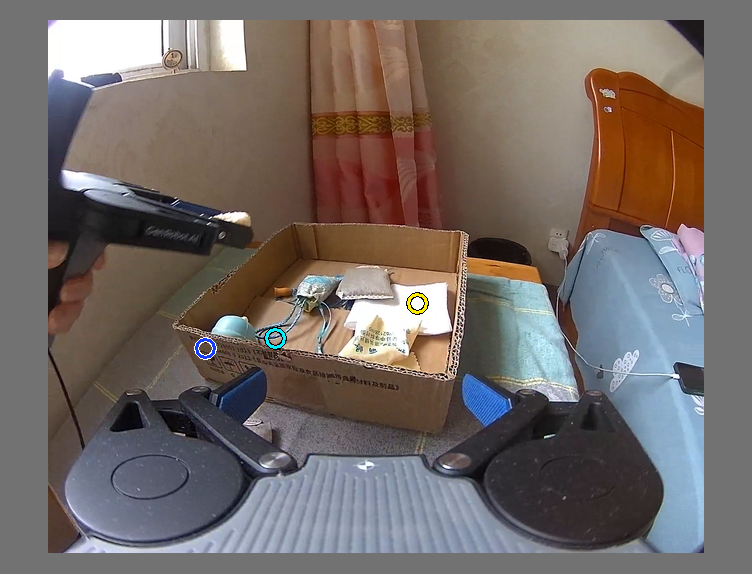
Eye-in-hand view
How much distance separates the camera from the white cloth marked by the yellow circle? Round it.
33 cm
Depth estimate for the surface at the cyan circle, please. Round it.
31 cm
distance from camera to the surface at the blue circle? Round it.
25 cm
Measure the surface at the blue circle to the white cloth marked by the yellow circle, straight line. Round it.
22 cm
